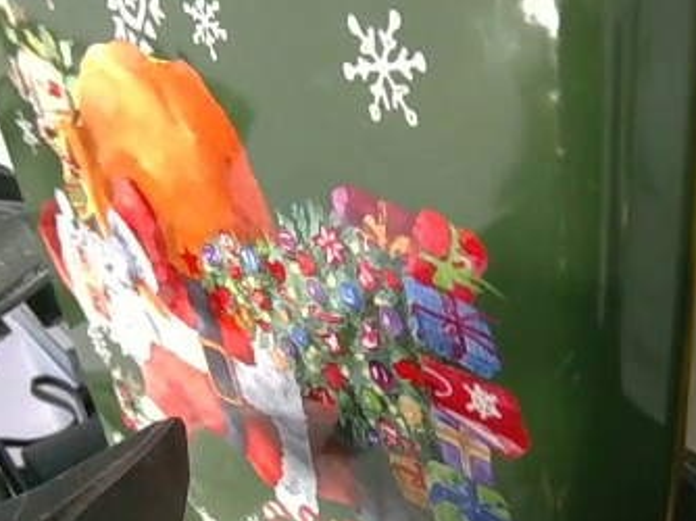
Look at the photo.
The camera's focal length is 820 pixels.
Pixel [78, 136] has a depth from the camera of 16.4 cm.
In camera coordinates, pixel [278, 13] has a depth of 10.5 cm.
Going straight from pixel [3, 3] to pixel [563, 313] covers 13.2 cm.
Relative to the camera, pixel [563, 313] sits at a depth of 8.8 cm.
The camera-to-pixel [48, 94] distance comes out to 16.7 cm.
